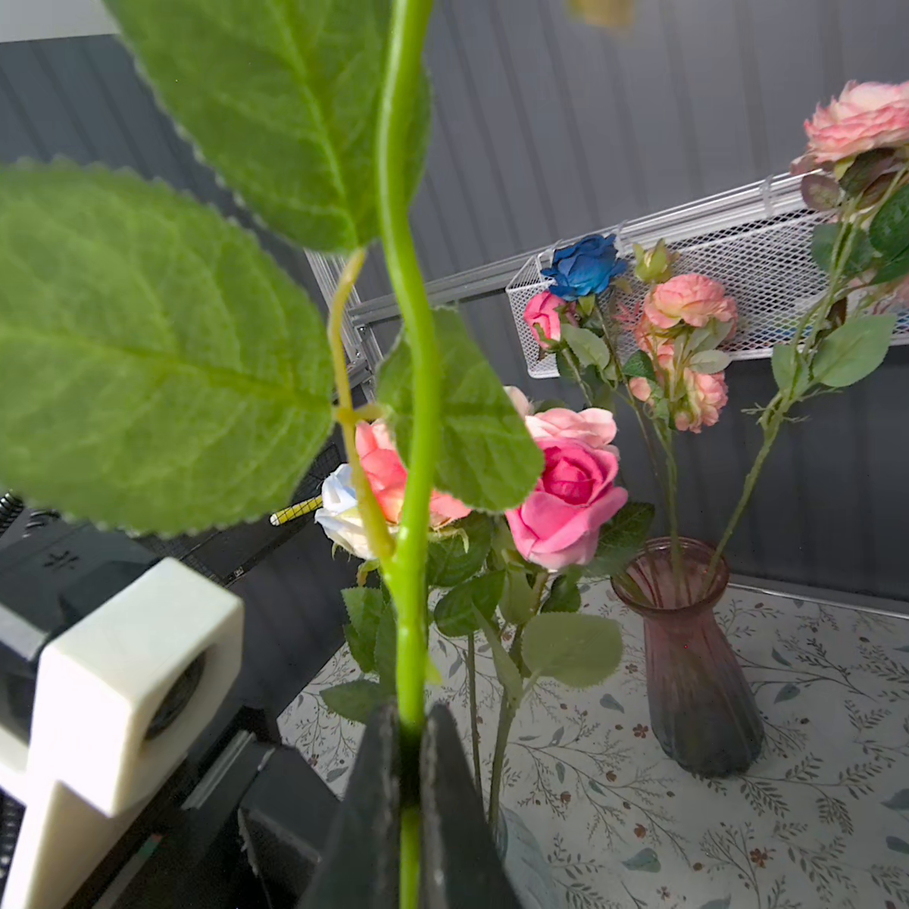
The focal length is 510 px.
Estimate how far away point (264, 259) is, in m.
0.073
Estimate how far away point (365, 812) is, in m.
0.065
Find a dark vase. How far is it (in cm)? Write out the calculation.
Location: (700, 698)
Opposite edges: (659, 539), (724, 775)
Span in pixels = sqrt((724 - 659)^2 + (775 - 539)^2) = 245 px
Real span ≈ 22.6 cm
Depth = focal length * real span / span in pixels = 510 * 22.6 / 245 = 47.0 cm
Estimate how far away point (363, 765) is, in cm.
7.3
